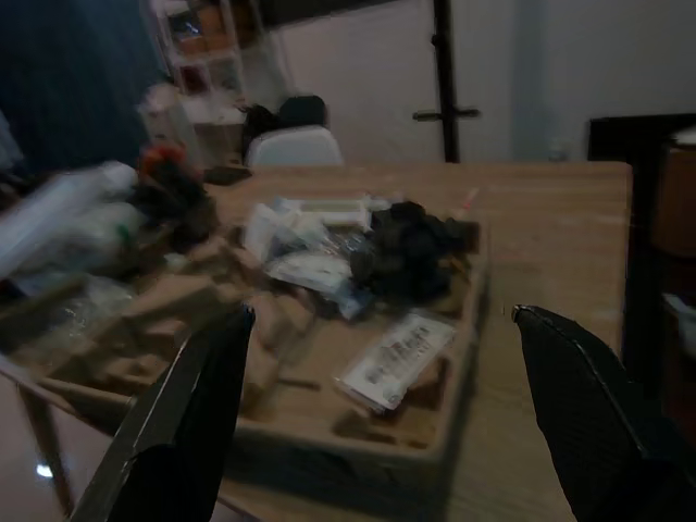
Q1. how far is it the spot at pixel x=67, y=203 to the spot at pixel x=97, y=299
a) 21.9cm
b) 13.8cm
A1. b)

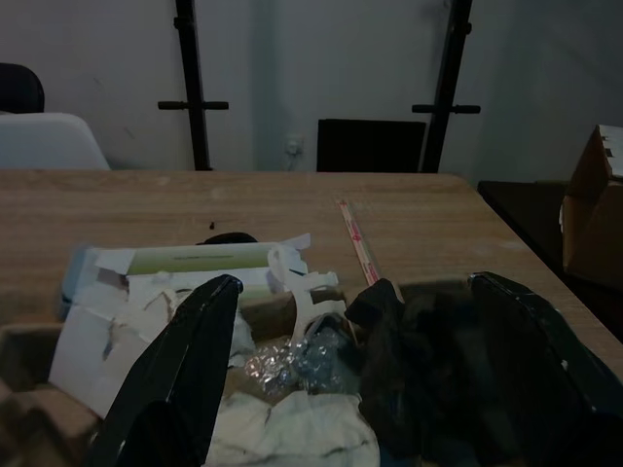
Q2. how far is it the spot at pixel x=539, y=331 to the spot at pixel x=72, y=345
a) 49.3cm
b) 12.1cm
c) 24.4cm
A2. c)

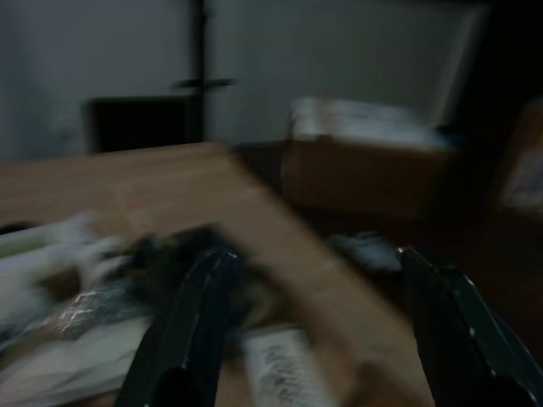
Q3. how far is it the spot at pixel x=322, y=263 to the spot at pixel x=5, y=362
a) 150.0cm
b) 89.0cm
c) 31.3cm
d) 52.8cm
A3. c)

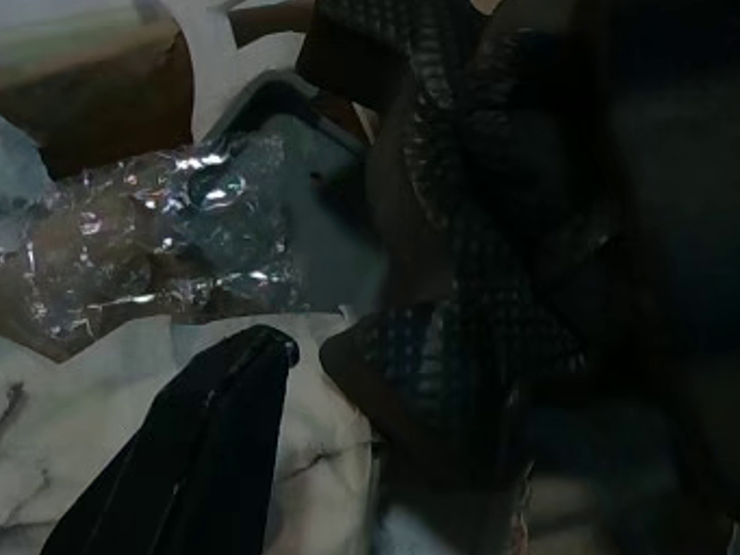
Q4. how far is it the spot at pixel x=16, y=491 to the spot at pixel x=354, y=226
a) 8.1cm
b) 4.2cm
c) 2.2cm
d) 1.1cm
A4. a)

